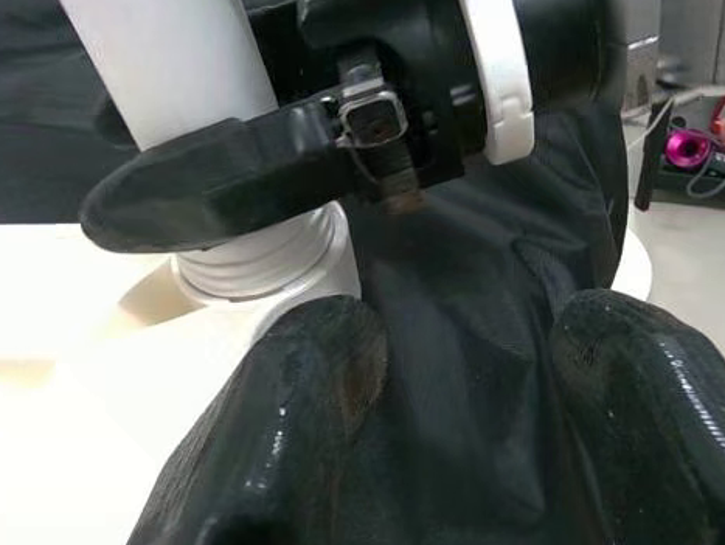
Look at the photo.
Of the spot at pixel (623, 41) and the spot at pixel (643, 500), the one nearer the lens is the spot at pixel (643, 500).
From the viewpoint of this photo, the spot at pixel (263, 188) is 0.138 meters away.
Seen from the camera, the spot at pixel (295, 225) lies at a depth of 0.167 meters.
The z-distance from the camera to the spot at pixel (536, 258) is 0.221 meters.
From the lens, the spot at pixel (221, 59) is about 0.143 meters away.
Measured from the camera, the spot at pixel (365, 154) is 0.136 meters away.
